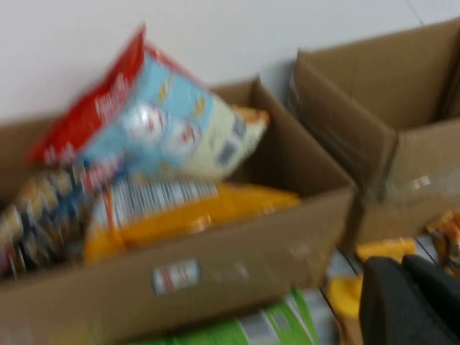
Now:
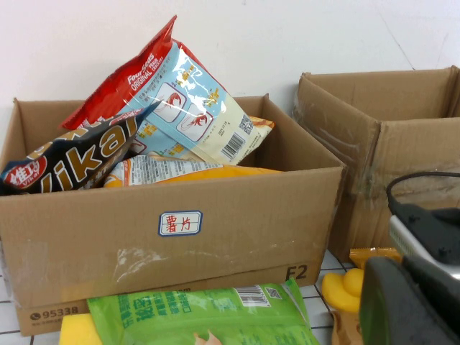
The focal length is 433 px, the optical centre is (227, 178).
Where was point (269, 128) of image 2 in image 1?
[265, 123]
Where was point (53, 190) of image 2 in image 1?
[27, 268]
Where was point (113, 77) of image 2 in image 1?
[76, 100]
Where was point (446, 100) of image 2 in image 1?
[456, 55]
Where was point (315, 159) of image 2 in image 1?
[319, 169]
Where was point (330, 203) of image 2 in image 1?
[340, 226]
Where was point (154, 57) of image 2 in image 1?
[123, 75]
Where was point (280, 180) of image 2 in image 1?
[285, 219]
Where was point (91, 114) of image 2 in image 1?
[58, 143]
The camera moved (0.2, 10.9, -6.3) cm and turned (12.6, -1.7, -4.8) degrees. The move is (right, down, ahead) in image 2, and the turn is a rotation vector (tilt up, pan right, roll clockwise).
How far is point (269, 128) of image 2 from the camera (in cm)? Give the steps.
In image 1: (265, 123)
Lens distortion: small
Without the rotation = (265, 123) rotated by (-12.6, 1.7, 4.8) degrees = (278, 222)
Disparity in y = 222 - 128 = 94 px
Pixels from centre = 222 - 178 = 44 px
Depth = (focal length · move down - pixels from centre · move ahead) / disparity = (433 · 10.9 - 44 · (-6.3)) / 94 = (4719.7 - (-277.2)) / 94 = 4996.9 / 94 = 53.2 cm
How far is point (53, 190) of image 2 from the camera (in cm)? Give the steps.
In image 1: (27, 268)
Lens distortion: small
Without the rotation = (27, 268) rotated by (-12.6, 1.7, 4.8) degrees = (18, 354)
Disparity in y = 354 - 190 = 164 px
Pixels from centre = 354 - 178 = 176 px
Depth = (focal length · move down - pixels from centre · move ahead) / disparity = (433 · 10.9 - 176 · (-6.3)) / 164 = (4719.7 - (-1108.8)) / 164 = 5828.5 / 164 = 35.5 cm
